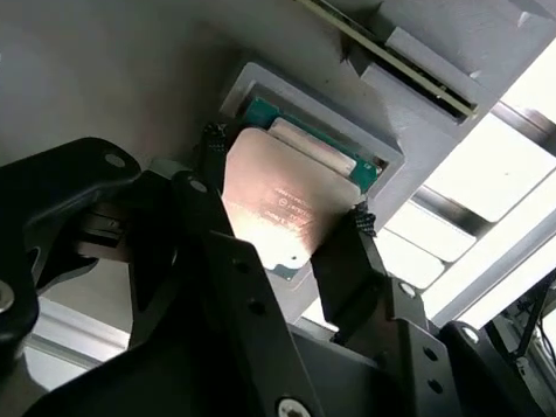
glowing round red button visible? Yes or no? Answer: No.
